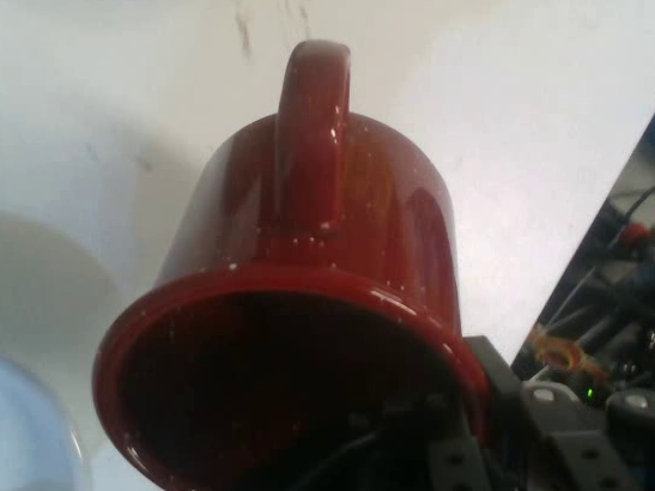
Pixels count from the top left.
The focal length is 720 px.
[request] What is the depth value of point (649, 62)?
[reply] 42.8 cm
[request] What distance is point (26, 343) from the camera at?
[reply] 36.3 cm
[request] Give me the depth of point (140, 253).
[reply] 37.2 cm
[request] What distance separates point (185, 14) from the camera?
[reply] 37.2 cm
